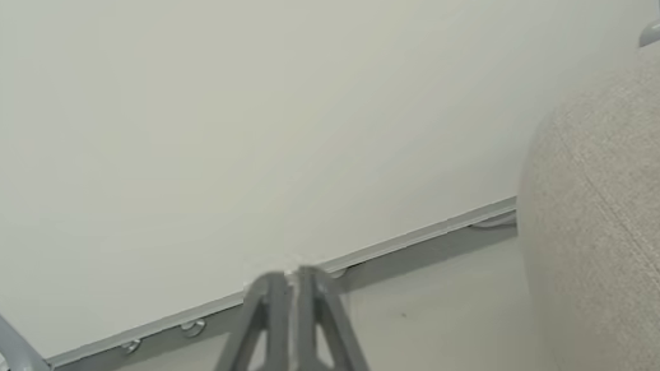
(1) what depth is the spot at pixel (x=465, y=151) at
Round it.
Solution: It's 80 cm away.
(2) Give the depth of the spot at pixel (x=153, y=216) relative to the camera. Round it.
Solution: 81 cm from the camera.
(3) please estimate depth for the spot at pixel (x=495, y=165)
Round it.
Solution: Looks like 82 cm.
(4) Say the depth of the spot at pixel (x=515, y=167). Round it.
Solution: 82 cm.
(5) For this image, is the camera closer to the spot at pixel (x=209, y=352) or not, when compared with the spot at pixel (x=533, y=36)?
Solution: Nope.
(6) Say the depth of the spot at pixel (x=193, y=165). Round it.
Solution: Estimated at 78 cm.
